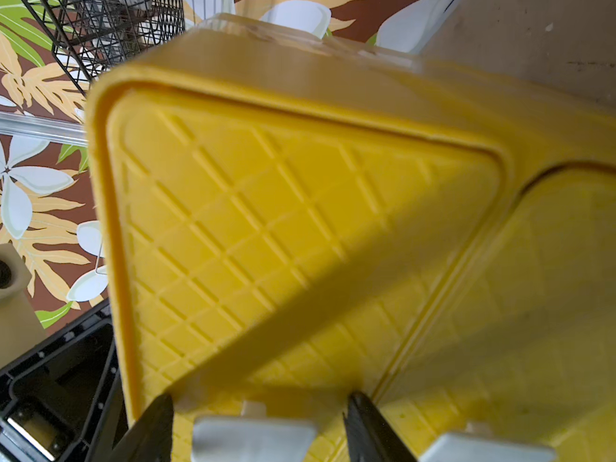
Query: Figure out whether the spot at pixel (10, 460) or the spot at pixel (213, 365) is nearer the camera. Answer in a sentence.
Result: Between the spot at pixel (213, 365) and the spot at pixel (10, 460), the lens is nearest to the spot at pixel (213, 365).
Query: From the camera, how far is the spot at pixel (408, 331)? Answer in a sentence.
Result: From where the picture was taken, the spot at pixel (408, 331) is about 8.2 cm away.
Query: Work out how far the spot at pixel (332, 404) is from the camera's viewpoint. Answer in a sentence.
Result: The distance between the lens and the spot at pixel (332, 404) is 9.5 cm.
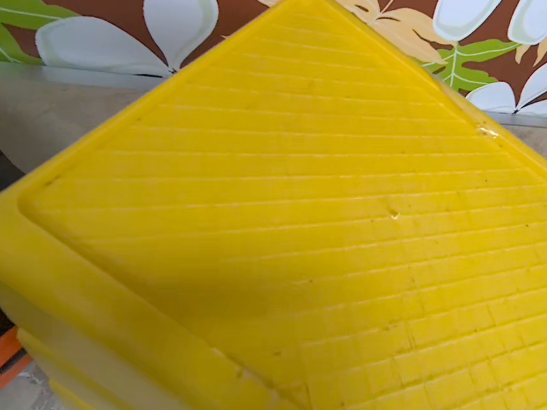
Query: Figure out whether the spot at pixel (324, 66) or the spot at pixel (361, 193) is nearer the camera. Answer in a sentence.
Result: Between the spot at pixel (361, 193) and the spot at pixel (324, 66), the lens is nearest to the spot at pixel (361, 193).
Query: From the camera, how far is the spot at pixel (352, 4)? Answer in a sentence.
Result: From where the picture was taken, the spot at pixel (352, 4) is about 45.0 cm away.
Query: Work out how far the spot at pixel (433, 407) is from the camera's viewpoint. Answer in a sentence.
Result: The distance between the lens and the spot at pixel (433, 407) is 13.2 cm.
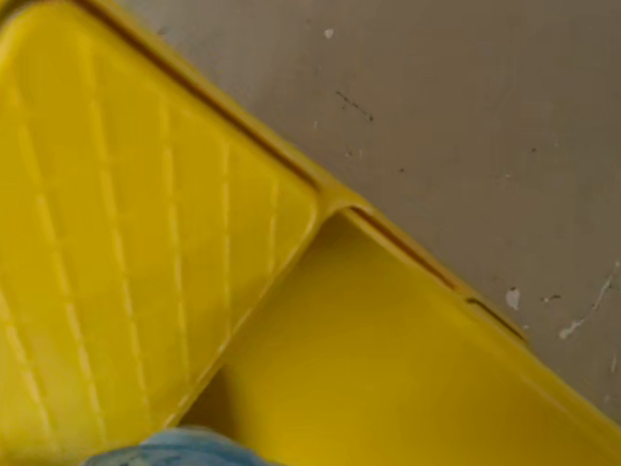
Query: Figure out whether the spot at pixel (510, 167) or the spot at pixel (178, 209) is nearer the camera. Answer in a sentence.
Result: Between the spot at pixel (178, 209) and the spot at pixel (510, 167), the lens is nearest to the spot at pixel (178, 209).
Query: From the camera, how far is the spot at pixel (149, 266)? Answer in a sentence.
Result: From where the picture was taken, the spot at pixel (149, 266) is about 10.4 cm away.
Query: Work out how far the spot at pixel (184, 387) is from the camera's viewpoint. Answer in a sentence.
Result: The distance between the lens and the spot at pixel (184, 387) is 12.8 cm.
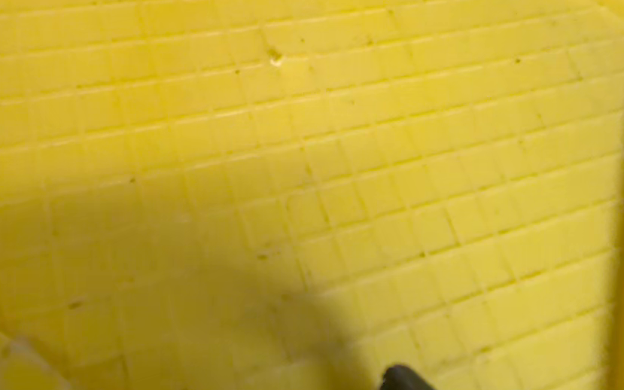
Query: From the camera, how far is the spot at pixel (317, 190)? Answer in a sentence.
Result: From where the picture was taken, the spot at pixel (317, 190) is about 11.6 cm away.
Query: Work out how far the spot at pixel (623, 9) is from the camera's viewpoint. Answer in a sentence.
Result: The distance between the lens and the spot at pixel (623, 9) is 17.8 cm.
